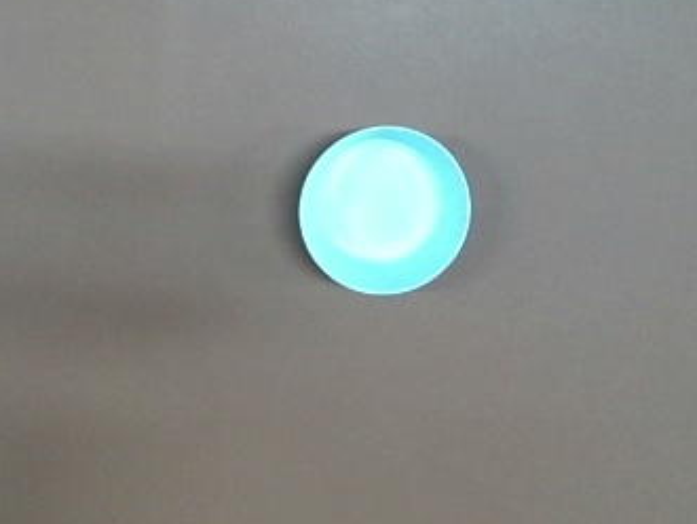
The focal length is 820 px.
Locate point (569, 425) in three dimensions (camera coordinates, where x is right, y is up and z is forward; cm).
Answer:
(17.4, -13.0, 67.0)

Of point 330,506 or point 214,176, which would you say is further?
point 330,506

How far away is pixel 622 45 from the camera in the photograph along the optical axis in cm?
60.2

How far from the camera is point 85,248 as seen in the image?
608mm

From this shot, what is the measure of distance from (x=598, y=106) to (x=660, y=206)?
8.9 cm

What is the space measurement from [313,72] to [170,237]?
162 millimetres

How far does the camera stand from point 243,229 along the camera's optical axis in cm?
61.4

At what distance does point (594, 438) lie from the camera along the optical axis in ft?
2.21

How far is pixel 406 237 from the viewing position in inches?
24.29

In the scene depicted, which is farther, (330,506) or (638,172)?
(330,506)

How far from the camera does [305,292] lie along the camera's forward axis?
62.9 cm

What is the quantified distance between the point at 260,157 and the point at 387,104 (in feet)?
0.33

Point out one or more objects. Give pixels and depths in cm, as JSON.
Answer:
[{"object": "blue bowl", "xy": [385, 212], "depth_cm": 61.2}]

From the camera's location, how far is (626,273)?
0.64 meters

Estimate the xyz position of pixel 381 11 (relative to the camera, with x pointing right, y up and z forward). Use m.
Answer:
(0.022, 0.178, 0.584)

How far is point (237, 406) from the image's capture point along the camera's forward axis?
648 millimetres

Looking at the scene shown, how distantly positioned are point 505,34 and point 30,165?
360 millimetres

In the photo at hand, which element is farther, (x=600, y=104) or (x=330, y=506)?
(x=330, y=506)
